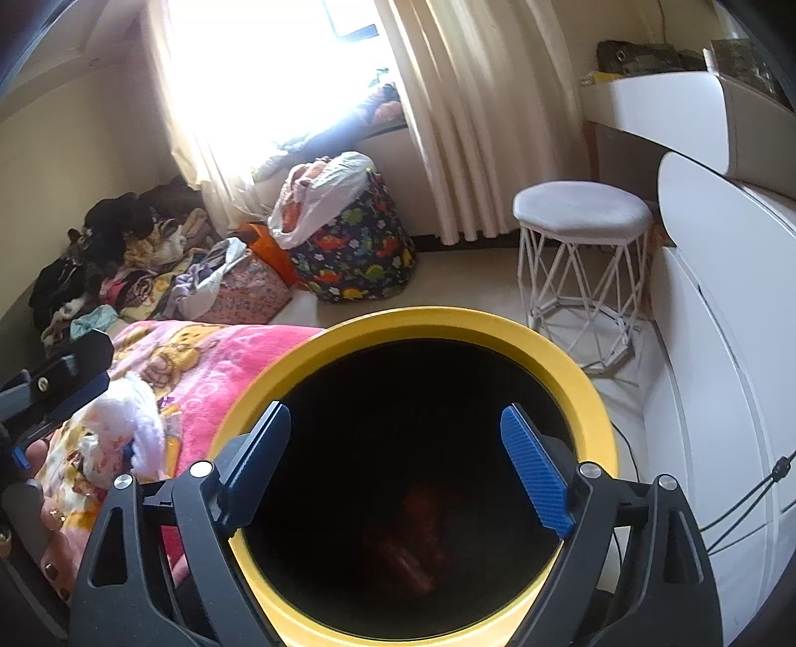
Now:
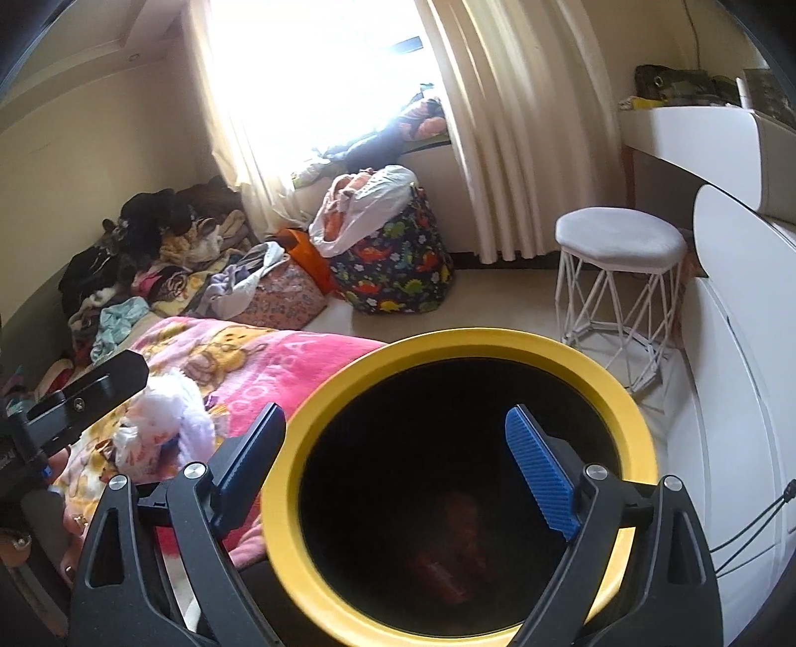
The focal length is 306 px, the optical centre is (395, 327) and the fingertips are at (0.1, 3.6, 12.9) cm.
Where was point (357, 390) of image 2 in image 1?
[298, 377]
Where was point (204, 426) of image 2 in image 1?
[150, 426]
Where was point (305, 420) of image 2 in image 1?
[242, 413]
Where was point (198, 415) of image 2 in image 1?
[144, 416]
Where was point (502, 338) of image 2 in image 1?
[456, 318]
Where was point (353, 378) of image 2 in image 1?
[292, 366]
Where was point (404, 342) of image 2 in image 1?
[348, 325]
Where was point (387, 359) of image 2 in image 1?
[329, 344]
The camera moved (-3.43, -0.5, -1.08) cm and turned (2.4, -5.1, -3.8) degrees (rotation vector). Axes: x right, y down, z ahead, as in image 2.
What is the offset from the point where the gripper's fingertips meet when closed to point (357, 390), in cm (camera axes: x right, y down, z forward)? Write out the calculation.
In image 1: (298, 377)
Lens distortion: too large to triangulate
Depth ≈ 27.0 cm
Right of the camera = (x − centre x) × depth ÷ focal length = (357 − 395) × 27.0 ÷ 306 = -3.4 cm
Down from the camera = (y − centre y) × depth ÷ focal length = (390 − 327) × 27.0 ÷ 306 = 5.6 cm
Offset = (right, down, depth) − fingertips = (-3.4, 5.6, 27.0) − (0.1, 3.6, 12.9) = (-3.5, 2.0, 14.1) cm
Would closing now pinch that exact spot? no
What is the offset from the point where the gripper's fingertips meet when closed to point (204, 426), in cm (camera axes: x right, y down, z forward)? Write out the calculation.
In image 1: (150, 426)
Lens distortion: too large to triangulate
Depth ≈ 20.9 cm
Right of the camera ≈ -16.0 cm
Down from the camera ≈ 8.3 cm
Offset = (right, down, depth) − fingertips = (-16.0, 8.3, 20.9) − (0.1, 3.6, 12.9) = (-16.1, 4.7, 8.0) cm
Would closing now pinch that exact spot? no
